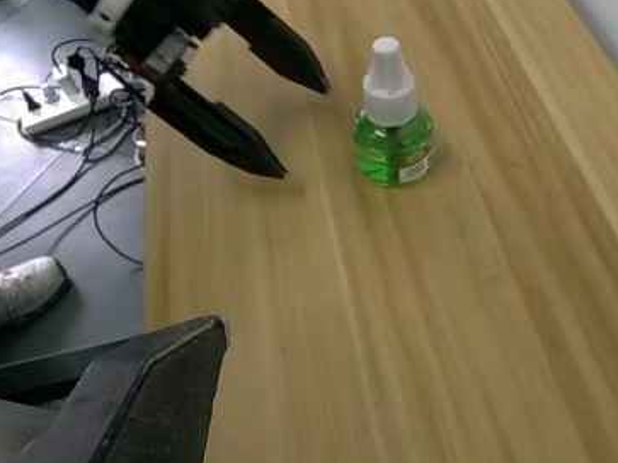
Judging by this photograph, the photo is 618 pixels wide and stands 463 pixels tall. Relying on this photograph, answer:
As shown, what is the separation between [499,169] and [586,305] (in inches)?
3.49

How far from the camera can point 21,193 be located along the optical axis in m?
1.443

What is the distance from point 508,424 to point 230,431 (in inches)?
4.31

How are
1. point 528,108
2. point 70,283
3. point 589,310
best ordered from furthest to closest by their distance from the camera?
1. point 70,283
2. point 528,108
3. point 589,310

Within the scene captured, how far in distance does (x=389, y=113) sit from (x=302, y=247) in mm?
77

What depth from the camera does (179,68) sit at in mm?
329

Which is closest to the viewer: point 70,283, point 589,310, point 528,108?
point 589,310

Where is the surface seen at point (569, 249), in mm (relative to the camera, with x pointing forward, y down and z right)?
(300, 8, 122)

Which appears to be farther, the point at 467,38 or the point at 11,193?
the point at 11,193

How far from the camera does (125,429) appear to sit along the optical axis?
7.1 centimetres

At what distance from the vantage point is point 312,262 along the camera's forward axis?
313 millimetres

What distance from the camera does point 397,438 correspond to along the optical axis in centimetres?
25.5

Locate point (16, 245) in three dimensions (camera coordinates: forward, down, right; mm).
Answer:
(1357, 30, -552)

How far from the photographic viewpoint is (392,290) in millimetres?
298

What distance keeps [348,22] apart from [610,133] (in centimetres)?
17.8

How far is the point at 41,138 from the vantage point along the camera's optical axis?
1.537 meters

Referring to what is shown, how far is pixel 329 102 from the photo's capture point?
1.251ft

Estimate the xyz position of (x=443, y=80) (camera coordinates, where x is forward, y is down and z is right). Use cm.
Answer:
(38.4, -8.7, 7.8)

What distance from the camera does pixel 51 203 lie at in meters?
1.417

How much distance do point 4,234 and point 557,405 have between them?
1314 mm

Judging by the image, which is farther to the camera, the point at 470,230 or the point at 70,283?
the point at 70,283

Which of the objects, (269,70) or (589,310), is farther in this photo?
(269,70)
